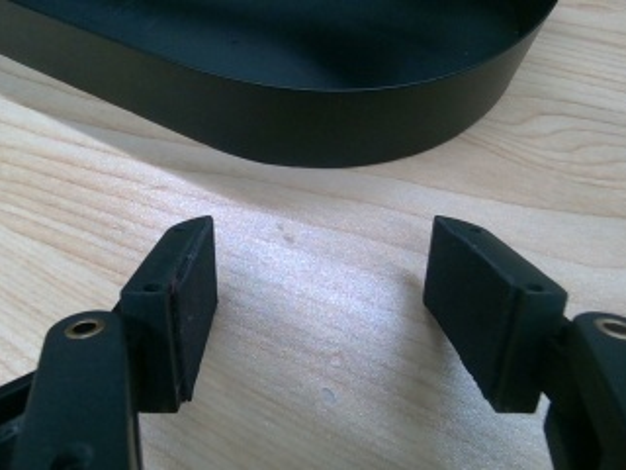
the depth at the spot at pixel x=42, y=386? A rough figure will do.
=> 0.05 m.
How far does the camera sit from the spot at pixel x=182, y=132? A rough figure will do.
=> 0.13 m from the camera.
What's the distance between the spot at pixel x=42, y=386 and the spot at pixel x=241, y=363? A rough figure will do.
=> Best guess: 0.05 m.
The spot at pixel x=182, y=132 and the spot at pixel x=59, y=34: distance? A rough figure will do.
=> Approximately 0.04 m.
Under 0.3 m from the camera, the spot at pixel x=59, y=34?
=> yes
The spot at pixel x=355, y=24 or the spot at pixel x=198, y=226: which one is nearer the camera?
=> The closer one is the spot at pixel x=198, y=226.
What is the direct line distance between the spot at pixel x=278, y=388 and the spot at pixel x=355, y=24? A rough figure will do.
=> About 0.13 m.
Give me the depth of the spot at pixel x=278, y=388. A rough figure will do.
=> 0.10 m from the camera.
